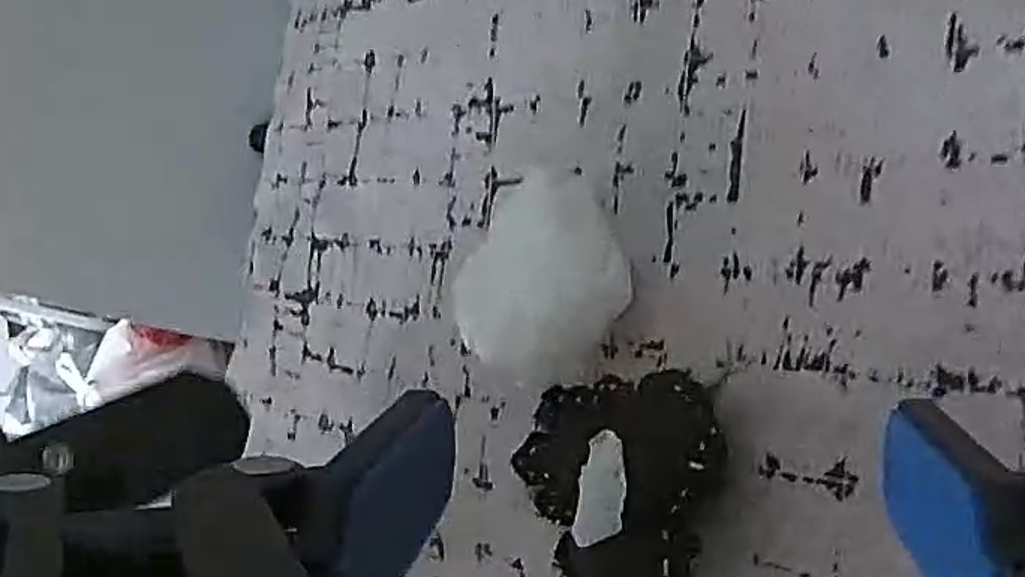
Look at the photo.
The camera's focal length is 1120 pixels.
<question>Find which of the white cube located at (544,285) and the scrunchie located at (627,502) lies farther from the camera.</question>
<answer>white cube</answer>
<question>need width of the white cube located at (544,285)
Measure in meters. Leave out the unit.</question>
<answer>0.039</answer>
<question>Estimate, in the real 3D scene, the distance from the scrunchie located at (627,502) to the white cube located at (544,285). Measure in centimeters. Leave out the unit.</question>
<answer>5.7</answer>
